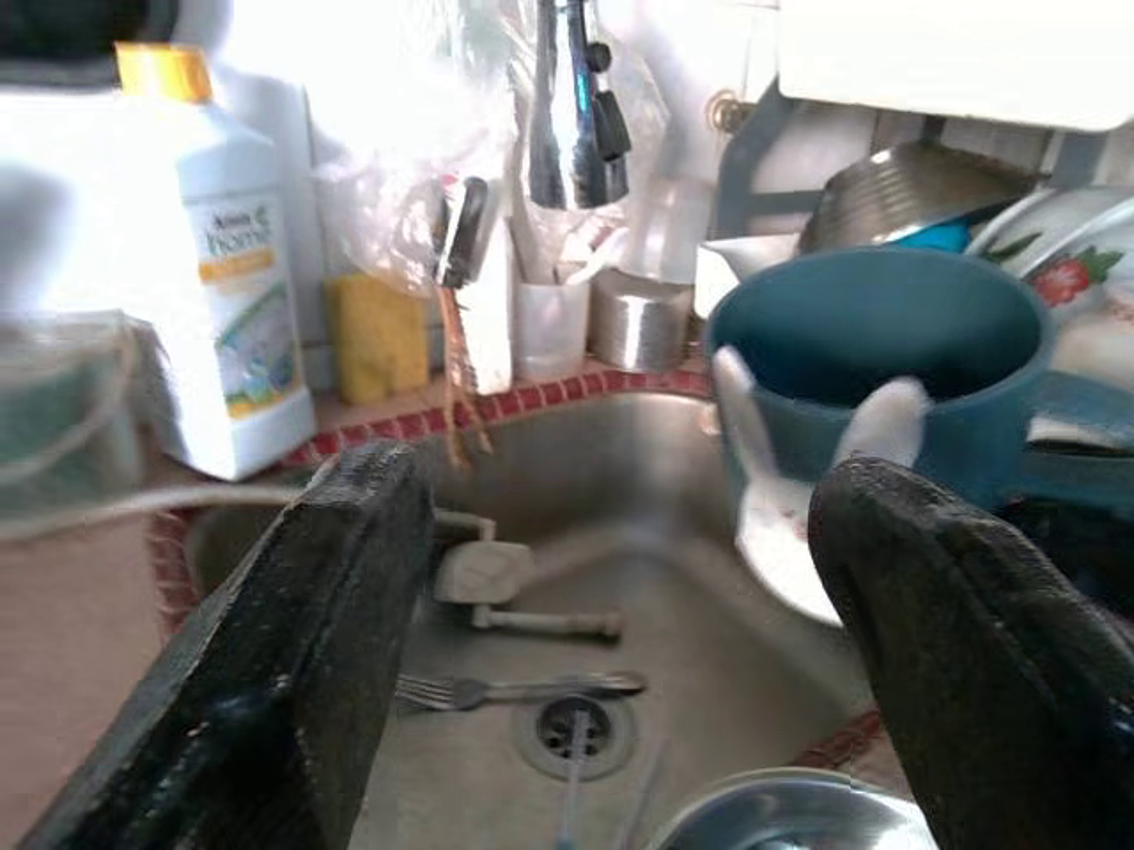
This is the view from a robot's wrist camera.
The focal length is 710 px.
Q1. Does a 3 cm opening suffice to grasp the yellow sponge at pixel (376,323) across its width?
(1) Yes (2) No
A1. 2

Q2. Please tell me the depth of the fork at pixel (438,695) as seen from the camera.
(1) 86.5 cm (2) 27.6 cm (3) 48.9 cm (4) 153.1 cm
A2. 3

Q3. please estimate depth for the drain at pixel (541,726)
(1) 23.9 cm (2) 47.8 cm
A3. 2

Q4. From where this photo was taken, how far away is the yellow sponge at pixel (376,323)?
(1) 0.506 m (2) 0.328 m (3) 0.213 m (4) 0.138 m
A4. 1

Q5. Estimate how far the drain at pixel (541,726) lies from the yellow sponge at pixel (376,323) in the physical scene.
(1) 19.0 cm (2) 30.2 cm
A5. 2

